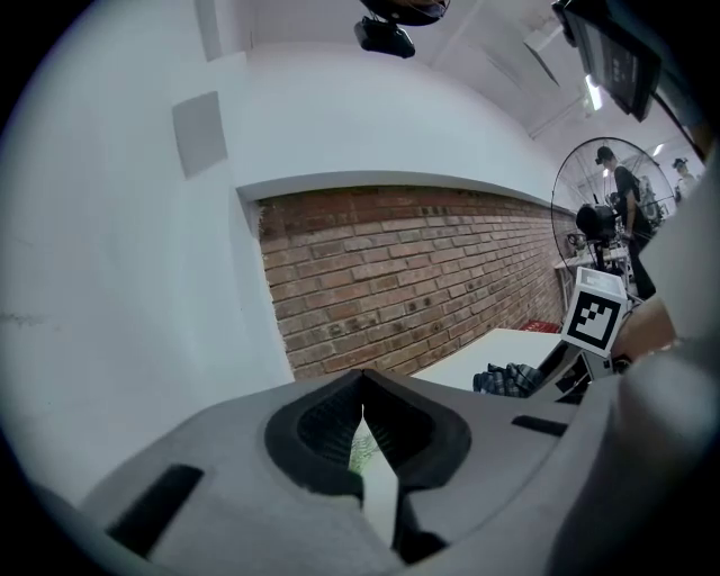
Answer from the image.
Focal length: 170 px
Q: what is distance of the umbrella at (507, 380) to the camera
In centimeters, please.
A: 20.0
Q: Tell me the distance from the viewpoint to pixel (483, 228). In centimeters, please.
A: 87.4
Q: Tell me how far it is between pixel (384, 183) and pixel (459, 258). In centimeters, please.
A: 51.5
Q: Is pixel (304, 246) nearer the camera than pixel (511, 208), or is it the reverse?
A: pixel (304, 246)
